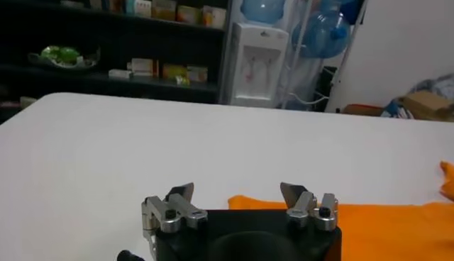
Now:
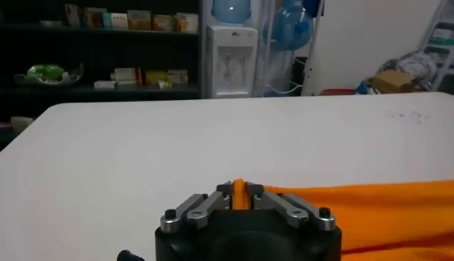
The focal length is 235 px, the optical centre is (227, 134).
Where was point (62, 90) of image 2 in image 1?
[74, 75]
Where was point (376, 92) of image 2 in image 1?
[408, 114]
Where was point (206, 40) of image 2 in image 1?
[232, 37]
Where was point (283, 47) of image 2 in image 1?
[313, 54]
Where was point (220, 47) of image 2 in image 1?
[247, 47]
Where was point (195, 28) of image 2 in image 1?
[221, 24]
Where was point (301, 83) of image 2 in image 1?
[328, 95]
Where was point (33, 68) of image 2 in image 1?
[48, 48]
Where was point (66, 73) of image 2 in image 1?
[81, 57]
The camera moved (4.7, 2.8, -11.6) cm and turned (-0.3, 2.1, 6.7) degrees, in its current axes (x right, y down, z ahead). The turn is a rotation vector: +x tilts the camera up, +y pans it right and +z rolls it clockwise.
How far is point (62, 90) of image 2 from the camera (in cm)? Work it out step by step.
In image 1: (74, 75)
Lens distortion: small
Without the rotation = (74, 75) rotated by (0.3, -2.1, -6.7) degrees = (55, 91)
Shift in x = 55 - 62 = -7 px, too small to triangulate
Depth ≈ 148.9 cm
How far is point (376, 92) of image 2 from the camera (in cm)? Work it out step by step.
In image 1: (408, 114)
Lens distortion: small
Without the rotation = (408, 114) rotated by (0.3, -2.1, -6.7) degrees = (391, 93)
Shift in x = 391 - 376 = 15 px
Pixels from centre = 391 - 227 = 164 px
Depth = (focal length × move right - pixels from centre × move ahead) / shift = (235 × 4.7 - 164 × (-11.6)) / 15 = (1104.5 - (-1902.4)) / 15 = 3006.9 / 15 = 200.5 cm
